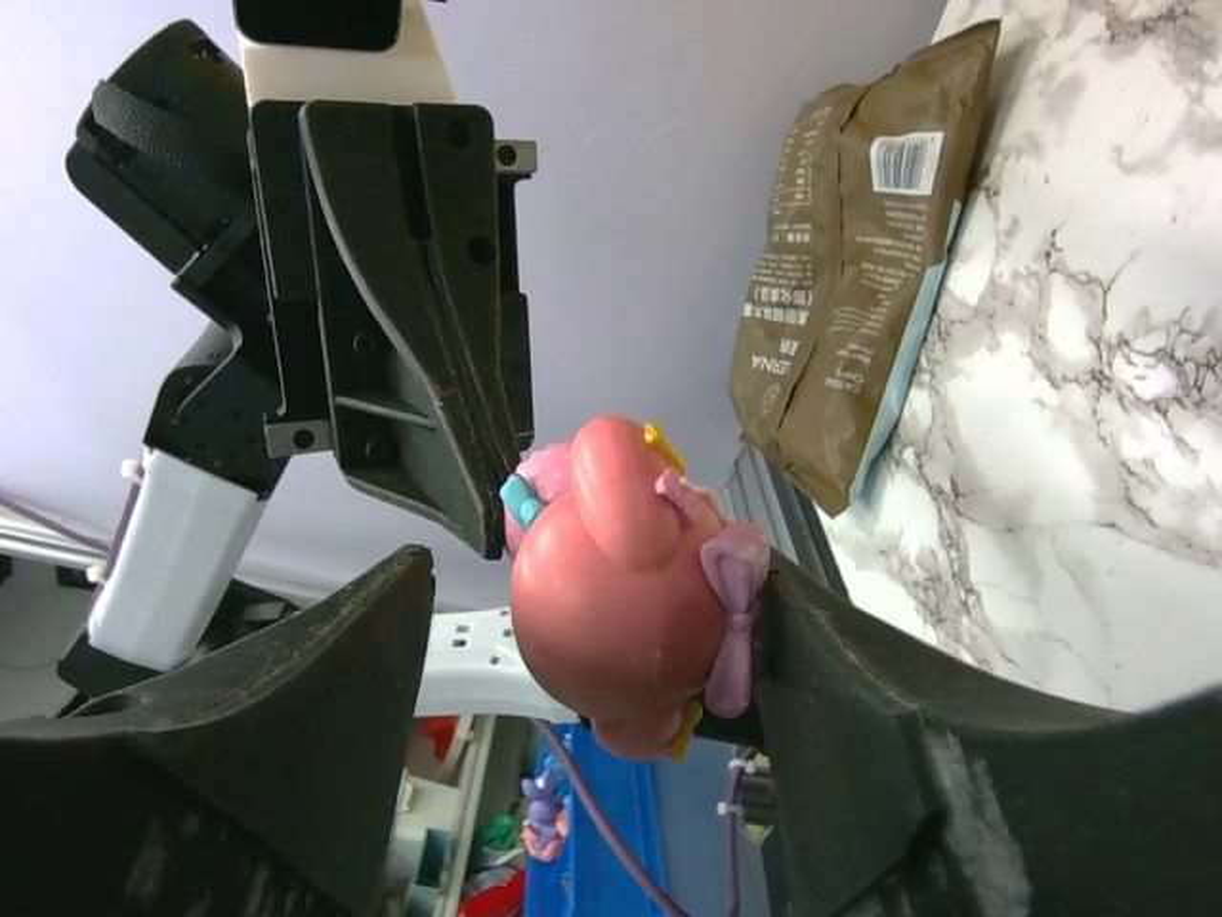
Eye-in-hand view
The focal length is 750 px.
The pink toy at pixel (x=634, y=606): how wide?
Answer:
0.039 meters.
